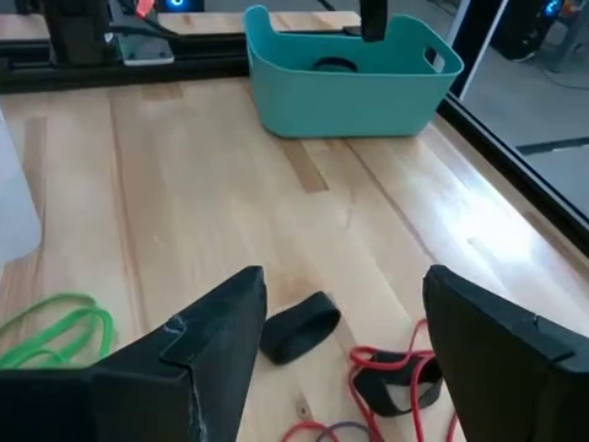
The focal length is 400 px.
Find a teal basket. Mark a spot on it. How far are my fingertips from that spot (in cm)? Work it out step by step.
Where the fingertips would meet: at (352, 286), depth: about 10.9 cm
Teal basket: at (373, 102), depth: about 36.8 cm
Ahead = object depth - fingertip depth = 36.8 - 10.9 = 25.9 cm
Right of the fingertips: about 4.5 cm
Down from the fingertips: about -12.6 cm
Total distance = sqrt(ahead^2 + right^2 + down^2) = sqrt(25.9^2 + 4.5^2 + (-12.6)^2) = 29.2 cm
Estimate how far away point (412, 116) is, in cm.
39.4
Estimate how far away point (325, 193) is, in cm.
34.5
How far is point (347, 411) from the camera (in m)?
0.22
